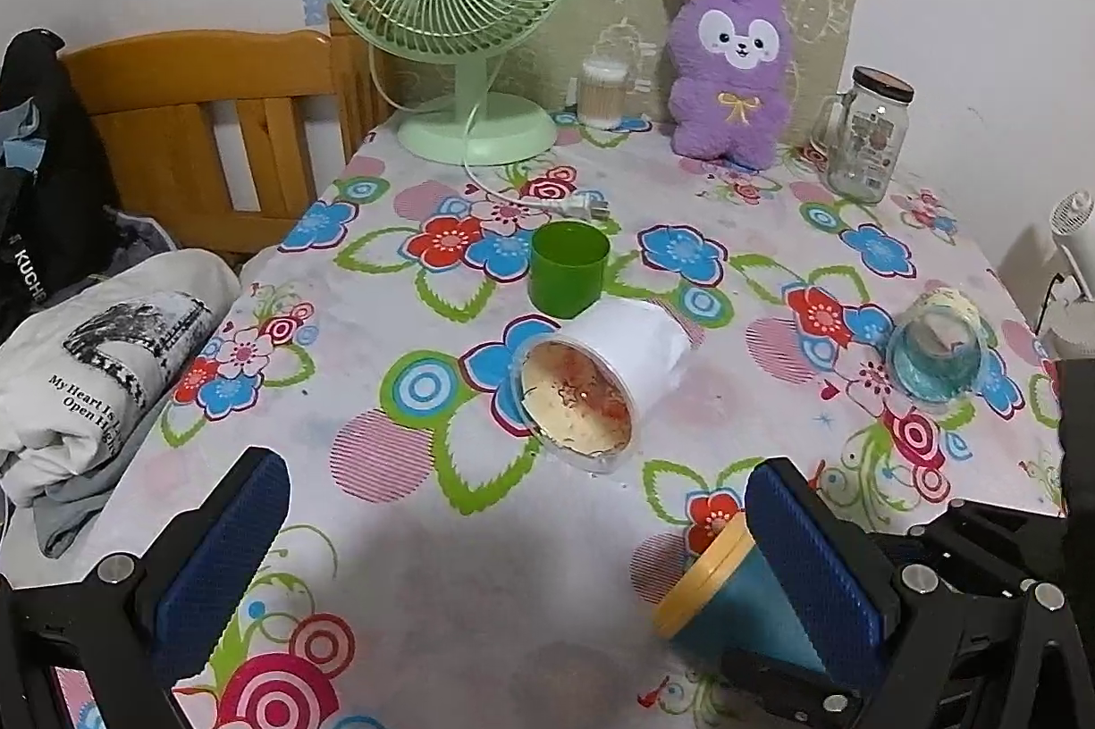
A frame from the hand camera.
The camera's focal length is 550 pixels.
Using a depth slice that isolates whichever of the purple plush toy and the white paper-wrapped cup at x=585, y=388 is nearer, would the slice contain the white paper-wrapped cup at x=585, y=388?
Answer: Yes.
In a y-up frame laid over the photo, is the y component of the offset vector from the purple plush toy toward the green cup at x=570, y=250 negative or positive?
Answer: Negative.
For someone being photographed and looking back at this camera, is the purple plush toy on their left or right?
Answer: Left.
